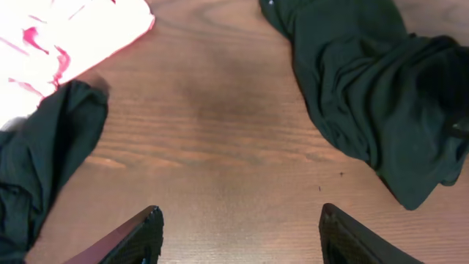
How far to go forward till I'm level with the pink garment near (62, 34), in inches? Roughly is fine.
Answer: I'd say 12 inches.
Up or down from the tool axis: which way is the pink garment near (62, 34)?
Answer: In the end effector's frame, pointing straight at the pink garment near (62, 34) requires the gripper to move up.
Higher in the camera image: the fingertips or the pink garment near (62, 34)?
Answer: In the camera image, the pink garment near (62, 34) appears higher than the fingertips.
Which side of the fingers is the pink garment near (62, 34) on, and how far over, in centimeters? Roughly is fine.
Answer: 26 centimeters left to line up with the pink garment near (62, 34).
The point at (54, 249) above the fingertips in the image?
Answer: No.
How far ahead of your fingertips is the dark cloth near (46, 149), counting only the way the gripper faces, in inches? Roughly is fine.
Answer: 6 inches ahead.
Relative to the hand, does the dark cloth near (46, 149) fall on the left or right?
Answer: I'd say left.
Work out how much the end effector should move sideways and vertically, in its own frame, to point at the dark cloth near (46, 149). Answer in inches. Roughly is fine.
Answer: The alignment correction needed for the dark cloth near (46, 149) in the gripper's frame is 8 inches left and 2 inches down.
